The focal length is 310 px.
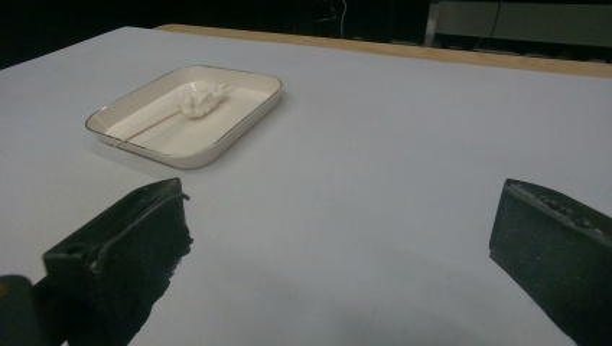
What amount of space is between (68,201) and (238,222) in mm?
138

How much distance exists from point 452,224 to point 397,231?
34 mm

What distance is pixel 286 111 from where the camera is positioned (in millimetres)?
310

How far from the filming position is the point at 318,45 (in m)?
0.501

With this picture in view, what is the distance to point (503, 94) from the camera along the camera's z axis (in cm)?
30.0

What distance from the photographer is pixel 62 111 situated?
0.352m

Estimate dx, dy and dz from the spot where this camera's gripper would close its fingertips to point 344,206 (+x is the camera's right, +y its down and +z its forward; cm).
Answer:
(1.7, 1.6, 9.5)

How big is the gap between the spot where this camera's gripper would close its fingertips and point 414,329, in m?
0.085

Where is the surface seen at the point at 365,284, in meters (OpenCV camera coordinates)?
(0.032, 0.059, 0.164)

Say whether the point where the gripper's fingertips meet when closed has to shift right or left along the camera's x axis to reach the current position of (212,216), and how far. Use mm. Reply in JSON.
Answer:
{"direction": "left", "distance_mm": 71}

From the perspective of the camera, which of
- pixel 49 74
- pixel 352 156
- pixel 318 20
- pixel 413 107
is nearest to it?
pixel 352 156

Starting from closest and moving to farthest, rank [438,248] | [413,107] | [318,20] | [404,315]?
[404,315], [438,248], [413,107], [318,20]

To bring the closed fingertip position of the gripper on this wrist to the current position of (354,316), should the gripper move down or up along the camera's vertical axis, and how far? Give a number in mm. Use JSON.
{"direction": "down", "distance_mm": 63}

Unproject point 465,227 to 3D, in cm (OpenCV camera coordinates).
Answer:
(9.6, 3.3, 18.7)

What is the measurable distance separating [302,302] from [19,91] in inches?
18.85

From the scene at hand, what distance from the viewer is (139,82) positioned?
1.304 feet

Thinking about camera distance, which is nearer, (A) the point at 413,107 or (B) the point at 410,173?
(B) the point at 410,173

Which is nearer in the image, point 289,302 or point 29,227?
point 289,302

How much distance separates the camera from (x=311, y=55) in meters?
0.422

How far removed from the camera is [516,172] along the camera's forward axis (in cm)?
21.8

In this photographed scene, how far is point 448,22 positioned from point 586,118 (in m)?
1.502

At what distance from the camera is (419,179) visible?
0.221m

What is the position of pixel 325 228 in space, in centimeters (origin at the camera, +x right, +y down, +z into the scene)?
(1.2, 3.5, 19.5)

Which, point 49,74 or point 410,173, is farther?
point 49,74

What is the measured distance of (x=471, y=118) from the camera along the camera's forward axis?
0.898 feet

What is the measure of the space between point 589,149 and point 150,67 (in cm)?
49.1

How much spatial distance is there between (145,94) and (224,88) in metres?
0.085
